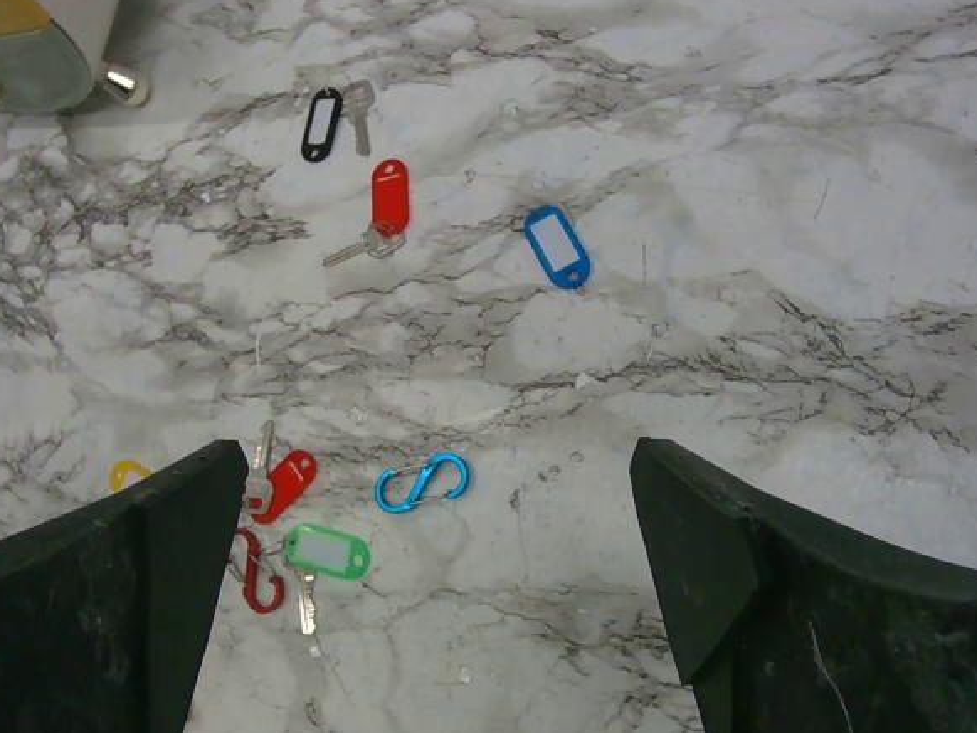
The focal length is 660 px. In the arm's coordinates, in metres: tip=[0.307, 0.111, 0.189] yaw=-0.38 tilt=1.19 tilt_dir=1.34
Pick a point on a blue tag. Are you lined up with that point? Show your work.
Blue tag: pixel (552, 236)
Where the gripper would land if lowered straight down: (583, 504)
Gap right in the image ≈ -0.005 m
Gap up in the image ≈ 0.135 m
Image right, in the arm's axes = (cos(yaw), sin(yaw)) = (cos(-0.38), sin(-0.38)) = (0.929, -0.371)
Image up, in the arm's axes = (-sin(yaw), cos(yaw)) = (0.371, 0.929)
Move = gap right × image right + gap up × image up = -0.005 × (0.929, -0.371) + 0.135 × (0.371, 0.929) = (0.045, 0.127) m
New position = tip + move = (0.307, 0.111) + (0.045, 0.127) = (0.352, 0.238) m
Length of the move = √(0.045² + 0.127²) = 0.135 m
Lined up (within 0.02 m)? 0.135 ≥ 0.02, so no
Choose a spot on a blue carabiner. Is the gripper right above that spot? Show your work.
Blue carabiner: pixel (436, 459)
Where the gripper would land if lowered straight down: (583, 504)
Gap right in the image ≈ -0.070 m
Gap up in the image ≈ 0.024 m
Image right, in the arm's axes = (cos(yaw), sin(yaw)) = (cos(-0.38), sin(-0.38)) = (0.929, -0.371)
Image up, in the arm's axes = (-sin(yaw), cos(yaw)) = (0.371, 0.929)
Move = gap right × image right + gap up × image up = -0.070 × (0.929, -0.371) + 0.024 × (0.371, 0.929) = (-0.056, 0.048) m
New position = tip + move = (0.307, 0.111) + (-0.056, 0.048) = (0.251, 0.159) m
Length of the move = √((-0.056)² + 0.048²) = 0.074 m
Lined up (within 0.02 m)? 0.074 ≥ 0.02, so no
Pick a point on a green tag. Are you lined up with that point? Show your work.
Green tag: pixel (320, 550)
Where the gripper would land if lowered straight down: (583, 504)
Gap right in the image ≈ -0.138 m
Gap up in the image ≈ -0.018 m
Image right, in the arm's axes = (cos(yaw), sin(yaw)) = (cos(-0.38), sin(-0.38)) = (0.929, -0.371)
Image up, in the arm's axes = (-sin(yaw), cos(yaw)) = (0.371, 0.929)
Move = gap right × image right + gap up × image up = -0.138 × (0.929, -0.371) + (-0.018) × (0.371, 0.929) = (-0.135, 0.034) m
New position = tip + move = (0.307, 0.111) + (-0.135, 0.034) = (0.172, 0.145) m
Length of the move = √((-0.135)² + 0.034²) = 0.139 m
Lined up (within 0.02 m)? 0.139 ≥ 0.02, so no
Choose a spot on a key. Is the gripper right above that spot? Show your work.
Key: pixel (360, 93)
Where the gripper would land if lowered straight down: (583, 504)
Gap right in the image ≈ -0.119 m
Gap up in the image ≈ 0.252 m
Image right, in the arm's axes = (cos(yaw), sin(yaw)) = (cos(-0.38), sin(-0.38)) = (0.929, -0.371)
Image up, in the arm's axes = (-sin(yaw), cos(yaw)) = (0.371, 0.929)
Move = gap right × image right + gap up × image up = -0.119 × (0.929, -0.371) + 0.252 × (0.371, 0.929) = (-0.017, 0.278) m
New position = tip + move = (0.307, 0.111) + (-0.017, 0.278) = (0.290, 0.389) m
Length of the move = √((-0.017)² + 0.278²) = 0.279 m
Lined up (within 0.02 m)? 0.279 ≥ 0.02, so no
